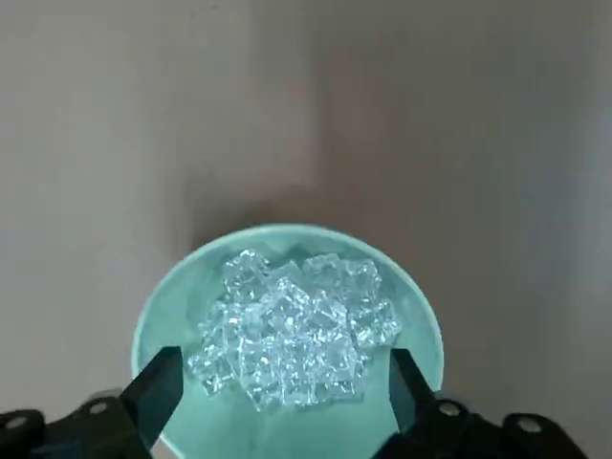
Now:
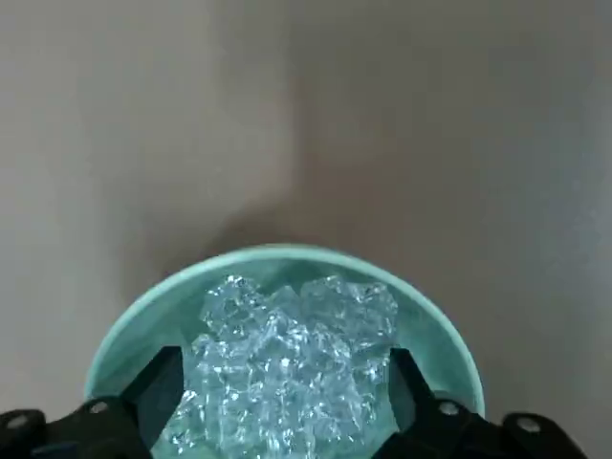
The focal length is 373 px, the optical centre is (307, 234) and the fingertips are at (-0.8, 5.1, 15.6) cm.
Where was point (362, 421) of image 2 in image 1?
[355, 372]
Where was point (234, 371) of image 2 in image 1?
[249, 326]
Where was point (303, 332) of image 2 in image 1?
[305, 297]
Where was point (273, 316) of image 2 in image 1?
[282, 283]
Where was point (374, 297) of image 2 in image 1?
[362, 272]
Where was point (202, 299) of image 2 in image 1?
[221, 269]
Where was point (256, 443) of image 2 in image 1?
[269, 383]
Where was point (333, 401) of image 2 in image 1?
[331, 352]
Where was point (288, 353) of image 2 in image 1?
[294, 311]
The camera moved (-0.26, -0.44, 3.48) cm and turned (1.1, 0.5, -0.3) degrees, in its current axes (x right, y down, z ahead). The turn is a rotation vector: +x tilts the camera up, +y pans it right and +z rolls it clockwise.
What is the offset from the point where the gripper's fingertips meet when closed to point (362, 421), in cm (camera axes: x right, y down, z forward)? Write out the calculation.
Match in image 1: (355, 372)
Lens distortion: small
With the camera's turn undone = (355, 372) rotated by (-1.1, -0.5, 0.3) degrees = (351, 380)
Disparity in y = 380 - 421 = -41 px
Pixels from centre = 380 - 234 = 146 px
Depth = (focal length * move down - pixels from centre * move ahead) / disparity = (373 * (-0.44) - 146 * 3.48) / (-41) = (-164.12 - 508.08) / (-41) = -672.2 / (-41) = 16.4 cm
Right of the camera = (x - centre x) * depth / focal length = (362 - 307) * 16.4 / 373 = 2.4 cm
Down from the camera = (y - centre y) * depth / focal length = (421 - 234) * 16.4 / 373 = 8.2 cm
Offset = (right, down, depth) - fingertips = (2.4, 8.2, 16.4) - (-0.8, 5.1, 15.6) = (3.2, 3.1, 0.8) cm
Between the fingers? no
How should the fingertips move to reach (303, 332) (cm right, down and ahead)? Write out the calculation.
Match in image 1: (305, 297)
Lens distortion: small
With the camera's turn undone = (305, 297) rotated by (-1.1, -0.5, 0.3) degrees = (301, 304)
Disparity in y = 304 - 332 = -28 px
Pixels from centre = 304 - 234 = 70 px
Depth = (focal length * move down - pixels from centre * move ahead) / disparity = (373 * (-0.44) - 70 * 3.48) / (-28) = (-164.12 - 243.6) / (-28) = -407.72 / (-28) = 14.6 cm
Right of the camera = (x - centre x) * depth / focal length = (303 - 307) * 14.6 / 373 = -0.2 cm
Down from the camera = (y - centre y) * depth / focal length = (332 - 234) * 14.6 / 373 = 3.8 cm
Offset = (right, down, depth) - fingertips = (-0.2, 3.8, 14.6) - (-0.8, 5.1, 15.6) = (0.6, -1.3, -1.0) cm
Between the fingers? maybe
